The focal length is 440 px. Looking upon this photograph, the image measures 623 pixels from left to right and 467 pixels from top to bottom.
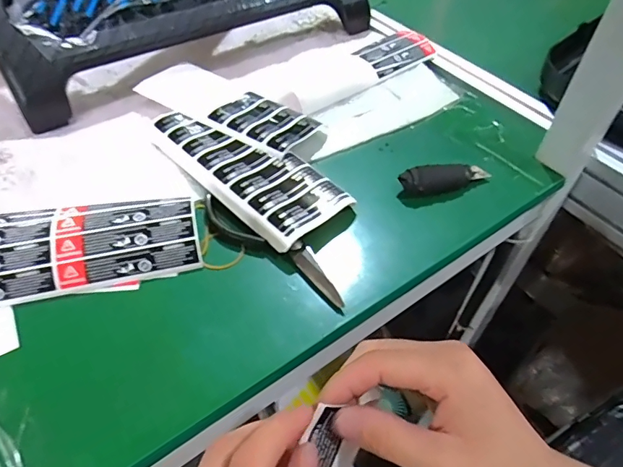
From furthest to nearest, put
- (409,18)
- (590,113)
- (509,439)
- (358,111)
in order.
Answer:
(409,18) > (358,111) > (590,113) > (509,439)

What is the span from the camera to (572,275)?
1.097 meters

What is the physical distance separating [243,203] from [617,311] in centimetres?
106.3

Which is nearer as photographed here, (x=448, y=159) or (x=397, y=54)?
(x=448, y=159)

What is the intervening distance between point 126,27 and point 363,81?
0.288 meters

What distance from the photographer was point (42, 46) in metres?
0.478

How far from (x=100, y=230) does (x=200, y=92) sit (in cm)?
22.5

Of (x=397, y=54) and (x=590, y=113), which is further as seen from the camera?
(x=397, y=54)

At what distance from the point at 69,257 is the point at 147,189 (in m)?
0.109

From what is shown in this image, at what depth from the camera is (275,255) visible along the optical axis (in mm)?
404

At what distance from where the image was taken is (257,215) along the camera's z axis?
1.325ft

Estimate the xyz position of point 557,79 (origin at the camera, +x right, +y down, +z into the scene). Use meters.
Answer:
(0.293, -0.184, 0.523)

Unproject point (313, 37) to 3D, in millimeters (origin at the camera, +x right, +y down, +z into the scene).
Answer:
(3, -286, 642)

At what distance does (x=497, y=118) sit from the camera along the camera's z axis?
20.73 inches

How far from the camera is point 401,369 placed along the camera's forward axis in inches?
8.53

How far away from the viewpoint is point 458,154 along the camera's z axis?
1.631 feet

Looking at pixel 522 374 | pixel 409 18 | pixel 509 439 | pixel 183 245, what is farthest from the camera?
pixel 409 18

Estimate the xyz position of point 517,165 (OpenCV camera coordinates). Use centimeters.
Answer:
(22.4, -7.4, 47.7)

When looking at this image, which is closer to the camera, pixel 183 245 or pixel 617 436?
pixel 183 245

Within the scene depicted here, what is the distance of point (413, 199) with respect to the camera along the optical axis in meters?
0.445

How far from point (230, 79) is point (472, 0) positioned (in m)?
1.095

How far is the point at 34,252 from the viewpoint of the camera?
0.377 meters

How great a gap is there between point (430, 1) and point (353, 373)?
1.516 metres
